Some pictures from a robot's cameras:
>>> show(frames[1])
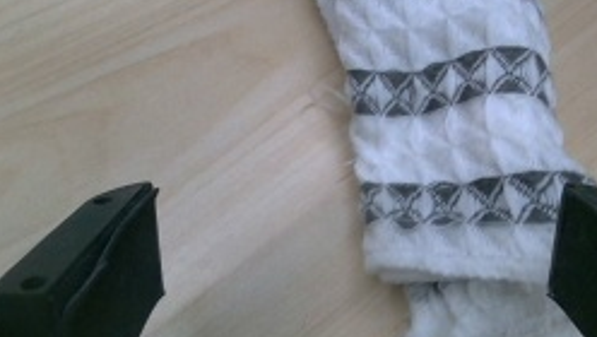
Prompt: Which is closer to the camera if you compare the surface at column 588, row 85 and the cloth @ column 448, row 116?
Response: the cloth @ column 448, row 116

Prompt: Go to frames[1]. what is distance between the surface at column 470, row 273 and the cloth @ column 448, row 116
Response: 4.1 cm

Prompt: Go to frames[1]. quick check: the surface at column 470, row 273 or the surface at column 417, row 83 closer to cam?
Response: the surface at column 470, row 273

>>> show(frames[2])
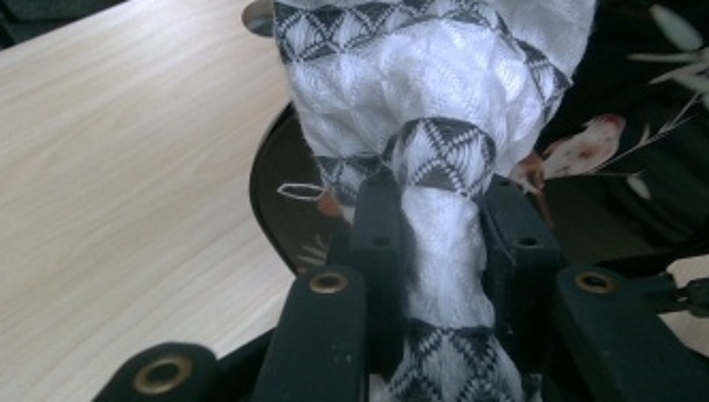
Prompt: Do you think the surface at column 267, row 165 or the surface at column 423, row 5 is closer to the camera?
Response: the surface at column 423, row 5

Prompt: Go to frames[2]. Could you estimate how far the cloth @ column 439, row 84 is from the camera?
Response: 8.8 cm

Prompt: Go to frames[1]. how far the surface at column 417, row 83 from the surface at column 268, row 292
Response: 6.9 cm

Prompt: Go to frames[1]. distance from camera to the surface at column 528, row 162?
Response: 12.9 cm

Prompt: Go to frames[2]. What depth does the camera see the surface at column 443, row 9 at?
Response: 9.4 cm

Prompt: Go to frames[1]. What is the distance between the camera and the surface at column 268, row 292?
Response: 14.0 cm

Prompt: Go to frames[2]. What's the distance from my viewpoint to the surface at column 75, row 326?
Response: 27.9 cm

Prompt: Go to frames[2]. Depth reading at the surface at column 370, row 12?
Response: 10.0 cm

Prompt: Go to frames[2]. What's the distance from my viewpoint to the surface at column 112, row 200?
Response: 31.6 cm

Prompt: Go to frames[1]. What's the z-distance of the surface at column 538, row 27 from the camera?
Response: 14.8 cm

